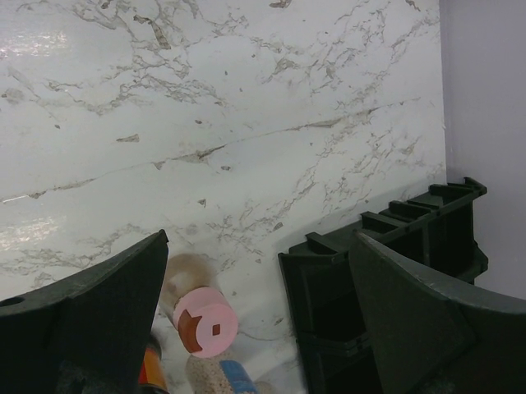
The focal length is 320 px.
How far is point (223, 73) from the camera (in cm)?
33.6
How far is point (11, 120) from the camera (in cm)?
26.4
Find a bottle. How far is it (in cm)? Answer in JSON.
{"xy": [200, 312], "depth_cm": 24.9}
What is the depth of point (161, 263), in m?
0.14
